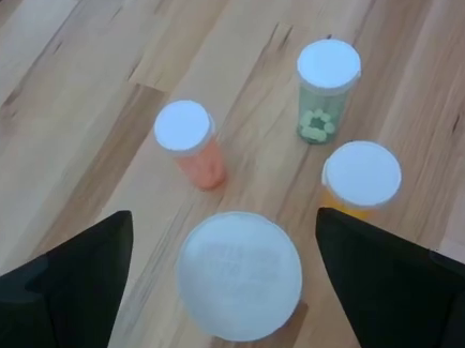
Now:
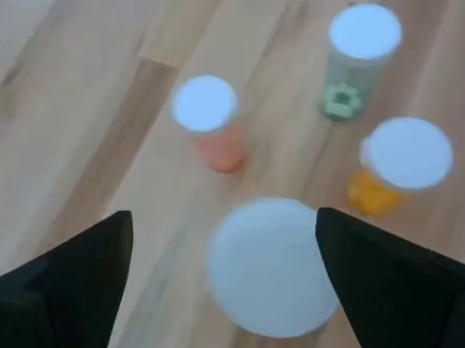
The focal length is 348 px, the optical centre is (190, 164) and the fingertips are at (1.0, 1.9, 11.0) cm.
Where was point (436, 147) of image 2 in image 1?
[387, 169]
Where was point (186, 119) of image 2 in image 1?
[165, 139]
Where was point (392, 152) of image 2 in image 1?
[347, 173]
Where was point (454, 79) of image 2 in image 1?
[422, 107]
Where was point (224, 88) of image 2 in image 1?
[201, 112]
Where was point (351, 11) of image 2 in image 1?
[317, 45]
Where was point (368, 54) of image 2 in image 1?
[332, 84]
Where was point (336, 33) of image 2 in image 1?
[303, 65]
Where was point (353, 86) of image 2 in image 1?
[326, 112]
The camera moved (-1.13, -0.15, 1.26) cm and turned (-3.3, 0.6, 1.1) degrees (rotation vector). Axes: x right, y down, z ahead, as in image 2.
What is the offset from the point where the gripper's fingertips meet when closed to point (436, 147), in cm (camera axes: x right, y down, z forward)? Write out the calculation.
Match in image 1: (387, 169)
Lens distortion: small
With the camera's turn undone = (387, 169) rotated by (3.3, -0.6, -1.1) degrees = (382, 145)
Shift in x = 382 - 436 = -54 px
Pixels from centre = 382 - 190 = 192 px
Depth = (focal length × move right - pixels from centre × move ahead) / shift = (348 × (-1.13) - 192 × 1.26) / (-54) = (-393.24 - 241.92) / (-54) = -635.16 / (-54) = 11.8 cm
Right of the camera ≈ 8.5 cm
Down from the camera ≈ -0.6 cm
Offset = (right, down, depth) - fingertips = (8.5, -0.6, 11.8) - (1.0, 1.9, 11.0) = (7.5, -2.5, 0.8) cm
Would closing now pinch that exact spot? no
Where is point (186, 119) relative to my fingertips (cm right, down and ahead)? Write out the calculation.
Match in image 1: (165, 139)
Lens distortion: small
With the camera's turn undone = (165, 139) rotated by (3.3, -0.6, -1.1) degrees = (161, 119)
Shift in x = 161 - 186 = -25 px
Pixels from centre = 161 - 190 = -29 px
Depth = (focal length × move right - pixels from centre × move ahead) / shift = (348 × (-1.13) - (-29) × 1.26) / (-25) = (-393.24 - (-36.54)) / (-25) = -356.7 / (-25) = 14.3 cm
Right of the camera = (x - centre x) × depth / focal length = (186 - 190) × 14.3 / 348 = -0.2 cm
Down from the camera = (y - centre y) × depth / focal length = (119 - 164) × 14.3 / 348 = -1.8 cm
Offset = (right, down, depth) - fingertips = (-0.2, -1.8, 14.3) - (1.0, 1.9, 11.0) = (-1.2, -3.7, 3.3) cm
Would closing now pinch that exact spot? no
